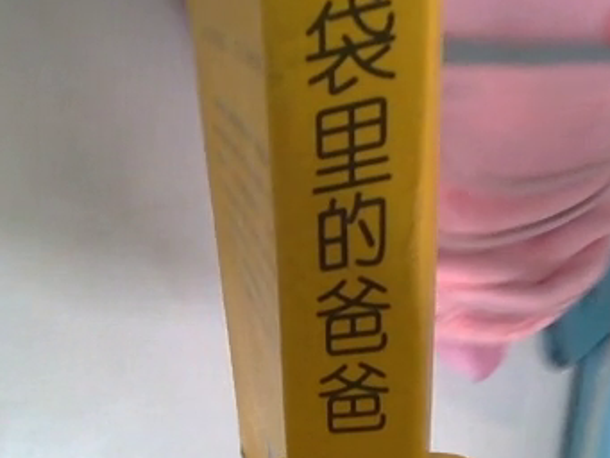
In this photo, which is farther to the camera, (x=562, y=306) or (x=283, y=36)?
(x=562, y=306)

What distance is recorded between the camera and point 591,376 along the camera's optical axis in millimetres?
535

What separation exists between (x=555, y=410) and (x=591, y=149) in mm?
275

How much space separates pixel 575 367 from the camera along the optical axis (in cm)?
55.0

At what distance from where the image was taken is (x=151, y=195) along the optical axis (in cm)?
25.3

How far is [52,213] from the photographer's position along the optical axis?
23.0cm

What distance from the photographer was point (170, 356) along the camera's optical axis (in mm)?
271

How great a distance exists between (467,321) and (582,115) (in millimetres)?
111

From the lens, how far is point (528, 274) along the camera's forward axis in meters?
0.328

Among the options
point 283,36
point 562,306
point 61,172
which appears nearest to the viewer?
point 283,36

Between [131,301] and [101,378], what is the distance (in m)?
0.029

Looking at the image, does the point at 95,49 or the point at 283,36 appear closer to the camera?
the point at 283,36

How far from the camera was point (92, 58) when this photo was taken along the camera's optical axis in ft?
0.753

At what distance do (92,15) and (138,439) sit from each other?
0.152 metres

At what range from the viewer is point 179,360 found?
0.274 metres

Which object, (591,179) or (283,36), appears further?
(591,179)

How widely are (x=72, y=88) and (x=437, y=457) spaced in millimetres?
181

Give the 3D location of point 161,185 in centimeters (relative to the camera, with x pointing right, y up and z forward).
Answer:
(-5.1, 1.6, 25.6)

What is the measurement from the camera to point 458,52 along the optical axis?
0.821 feet

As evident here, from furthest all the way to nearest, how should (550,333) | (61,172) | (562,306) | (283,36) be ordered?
(550,333)
(562,306)
(61,172)
(283,36)

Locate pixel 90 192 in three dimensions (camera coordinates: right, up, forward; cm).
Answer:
(-7.0, 1.2, 23.7)

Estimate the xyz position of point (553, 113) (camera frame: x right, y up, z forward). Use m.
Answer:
(0.110, 0.051, 0.304)

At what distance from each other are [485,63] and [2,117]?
0.167 metres
